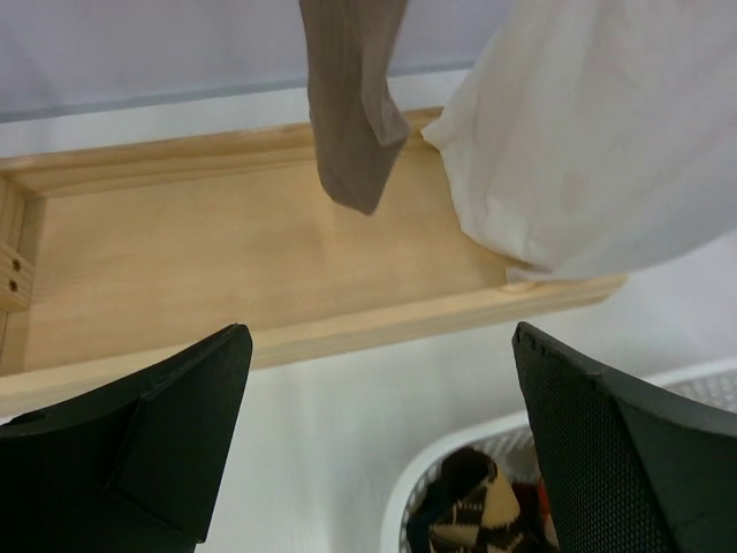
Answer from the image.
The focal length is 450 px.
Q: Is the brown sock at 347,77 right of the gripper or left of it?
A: Left.
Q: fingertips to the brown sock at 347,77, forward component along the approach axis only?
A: 14.0 cm.
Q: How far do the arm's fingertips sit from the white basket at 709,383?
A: 32.4 cm.
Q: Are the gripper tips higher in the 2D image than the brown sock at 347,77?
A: No.
